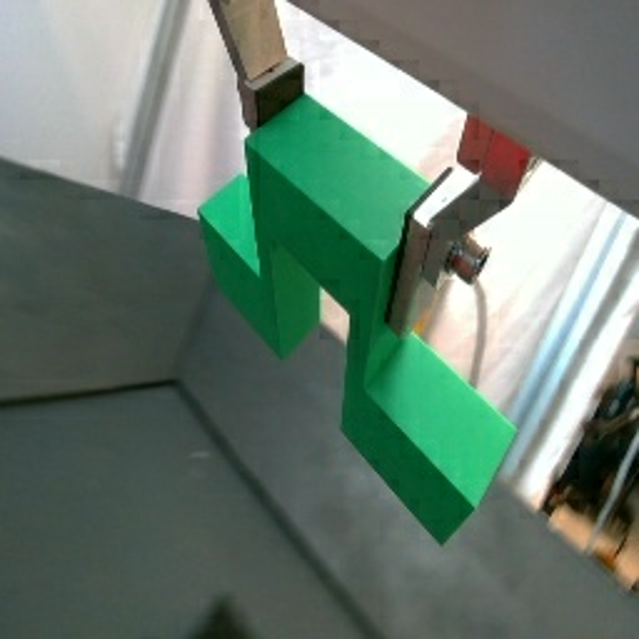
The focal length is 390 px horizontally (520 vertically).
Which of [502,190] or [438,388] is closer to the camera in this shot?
[502,190]

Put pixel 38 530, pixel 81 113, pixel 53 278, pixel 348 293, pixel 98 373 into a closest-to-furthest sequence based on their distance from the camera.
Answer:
pixel 348 293 → pixel 38 530 → pixel 53 278 → pixel 98 373 → pixel 81 113

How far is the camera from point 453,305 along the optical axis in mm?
588

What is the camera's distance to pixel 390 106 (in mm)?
707

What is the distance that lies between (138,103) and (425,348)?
1.016 metres

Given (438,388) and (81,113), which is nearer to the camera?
(438,388)

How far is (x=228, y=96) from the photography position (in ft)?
3.167

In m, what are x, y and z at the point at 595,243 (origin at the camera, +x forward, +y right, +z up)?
(0.484, 0.354, 0.074)

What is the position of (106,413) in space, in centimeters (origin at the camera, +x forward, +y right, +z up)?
(47.6, -25.2, -8.3)

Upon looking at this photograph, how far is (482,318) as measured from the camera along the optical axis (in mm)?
563

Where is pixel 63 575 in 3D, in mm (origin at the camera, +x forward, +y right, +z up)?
(313, -201, -154)

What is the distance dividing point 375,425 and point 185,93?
38.82 inches

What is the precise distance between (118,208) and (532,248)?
1.887ft

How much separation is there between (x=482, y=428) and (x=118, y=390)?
0.499m

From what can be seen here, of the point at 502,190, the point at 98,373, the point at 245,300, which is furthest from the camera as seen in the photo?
the point at 98,373

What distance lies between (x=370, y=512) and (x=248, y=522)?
14.5 centimetres

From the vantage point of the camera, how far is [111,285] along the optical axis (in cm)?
52.0

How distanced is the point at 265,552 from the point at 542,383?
1.263 feet

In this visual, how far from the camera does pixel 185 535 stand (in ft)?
1.318

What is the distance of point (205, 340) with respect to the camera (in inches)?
24.06

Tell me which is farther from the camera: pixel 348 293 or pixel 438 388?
pixel 438 388

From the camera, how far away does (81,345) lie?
0.477 metres

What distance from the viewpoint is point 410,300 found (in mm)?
111
